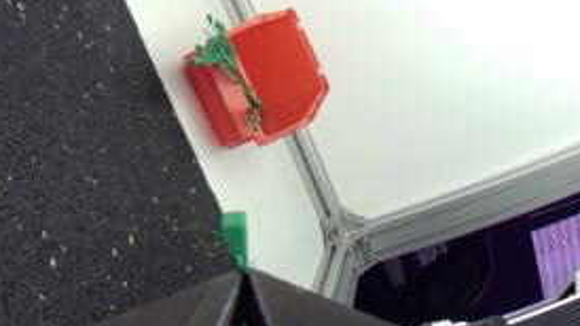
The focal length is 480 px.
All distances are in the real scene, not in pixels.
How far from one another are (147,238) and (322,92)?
15.69 inches

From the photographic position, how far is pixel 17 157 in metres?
0.29

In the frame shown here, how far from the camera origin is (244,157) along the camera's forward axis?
679 millimetres

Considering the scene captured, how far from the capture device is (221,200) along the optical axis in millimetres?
573

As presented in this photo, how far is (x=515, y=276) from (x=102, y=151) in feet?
6.49

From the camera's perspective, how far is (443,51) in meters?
0.81

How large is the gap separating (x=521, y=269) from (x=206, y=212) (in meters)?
1.82

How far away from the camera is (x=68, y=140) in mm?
348

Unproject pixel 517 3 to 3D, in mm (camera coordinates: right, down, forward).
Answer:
(407, -276, 749)

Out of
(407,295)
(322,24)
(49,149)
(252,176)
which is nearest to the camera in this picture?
(49,149)

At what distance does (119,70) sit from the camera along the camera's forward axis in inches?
17.34

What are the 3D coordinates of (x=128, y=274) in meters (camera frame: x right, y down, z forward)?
(-0.128, 0.090, 0.362)

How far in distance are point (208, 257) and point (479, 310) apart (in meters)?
1.87

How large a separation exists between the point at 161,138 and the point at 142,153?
0.143ft

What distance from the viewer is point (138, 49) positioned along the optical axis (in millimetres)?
486

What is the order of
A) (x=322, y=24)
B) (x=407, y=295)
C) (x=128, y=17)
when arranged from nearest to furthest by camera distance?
1. (x=128, y=17)
2. (x=322, y=24)
3. (x=407, y=295)

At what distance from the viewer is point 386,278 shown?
4.726 ft

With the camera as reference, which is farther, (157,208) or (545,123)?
(545,123)

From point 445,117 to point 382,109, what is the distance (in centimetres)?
11.9

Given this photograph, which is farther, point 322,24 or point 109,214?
point 322,24

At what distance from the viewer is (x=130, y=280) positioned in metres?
0.36

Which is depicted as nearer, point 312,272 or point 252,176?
point 252,176

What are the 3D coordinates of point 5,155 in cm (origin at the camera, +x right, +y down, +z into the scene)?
(-19.0, -0.4, 28.2)
